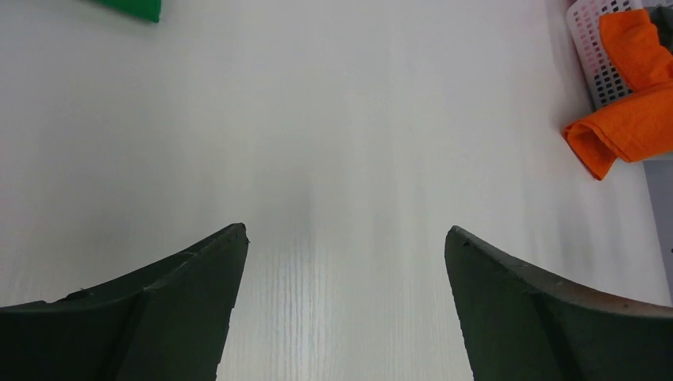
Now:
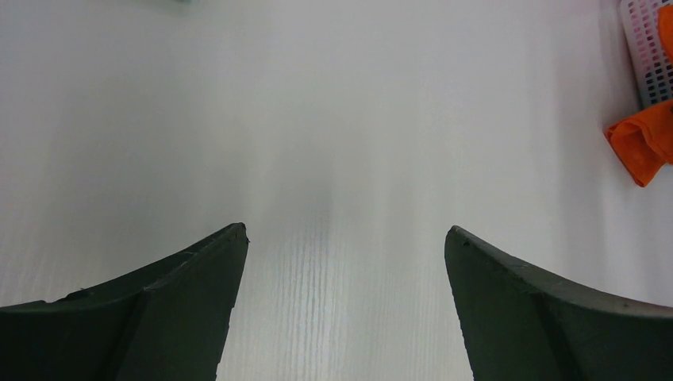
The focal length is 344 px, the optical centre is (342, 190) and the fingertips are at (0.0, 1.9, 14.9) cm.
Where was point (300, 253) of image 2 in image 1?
[276, 260]
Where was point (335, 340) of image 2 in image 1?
[314, 342]
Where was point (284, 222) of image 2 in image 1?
[261, 229]
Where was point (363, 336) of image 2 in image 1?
[342, 337]
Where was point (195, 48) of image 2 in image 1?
[166, 61]
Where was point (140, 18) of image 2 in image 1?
[110, 35]
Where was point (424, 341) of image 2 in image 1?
[402, 340]
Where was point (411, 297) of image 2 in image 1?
[389, 297]
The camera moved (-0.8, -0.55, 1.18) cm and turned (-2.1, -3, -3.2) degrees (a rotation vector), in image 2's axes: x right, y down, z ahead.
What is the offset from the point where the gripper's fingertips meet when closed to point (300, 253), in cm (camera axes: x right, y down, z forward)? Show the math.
Same point in image 1: (276, 260)
Lens distortion: small, but the parallax is too slight for a reliable depth
Depth ≈ 24.7 cm
Right of the camera = (x - centre x) × depth / focal length = (300 - 342) × 24.7 / 344 = -3.0 cm
Down from the camera = (y - centre y) × depth / focal length = (253 - 190) × 24.7 / 344 = 4.5 cm
From the fingertips = (right, down, depth) - fingertips = (-3.0, 4.5, 24.7) - (0.0, 1.9, 14.9) = (-3.0, 2.6, 9.8) cm
Between the fingers? no
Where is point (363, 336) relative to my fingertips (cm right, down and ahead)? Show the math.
Same point in image 1: (342, 337)
Lens distortion: small
With the camera's turn undone = (342, 337) rotated by (2.1, 3, 3.2) degrees = (352, 323)
Disparity in y = 323 - 336 = -13 px
Pixels from centre = 323 - 190 = 133 px
Depth = (focal length × move down - pixels from centre × move ahead) / disparity = (344 × (-0.55) - 133 × 1.18) / (-13) = (-189.2 - 156.94) / (-13) = -346.14 / (-13) = 26.6 cm
Right of the camera = (x - centre x) × depth / focal length = (363 - 342) × 26.6 / 344 = 1.6 cm
Down from the camera = (y - centre y) × depth / focal length = (336 - 190) × 26.6 / 344 = 11.3 cm
From the fingertips = (right, down, depth) - fingertips = (1.6, 11.3, 26.6) - (0.0, 1.9, 14.9) = (1.6, 9.4, 11.7) cm
Between the fingers? no
